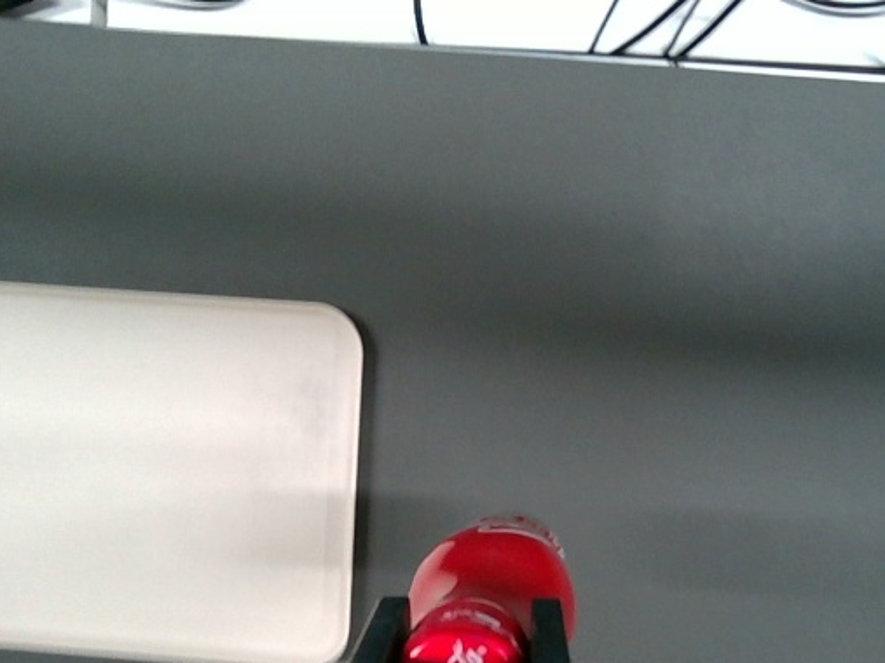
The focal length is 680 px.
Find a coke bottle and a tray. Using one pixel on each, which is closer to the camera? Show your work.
Coke bottle: at (480, 632), depth ~ 13.2 cm
Tray: at (130, 473), depth ~ 49.1 cm
Compare the depths: 13.2 < 49.1
Closer: coke bottle
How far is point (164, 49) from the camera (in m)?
0.47
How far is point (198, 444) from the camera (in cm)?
48.8
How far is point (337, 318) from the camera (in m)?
0.47
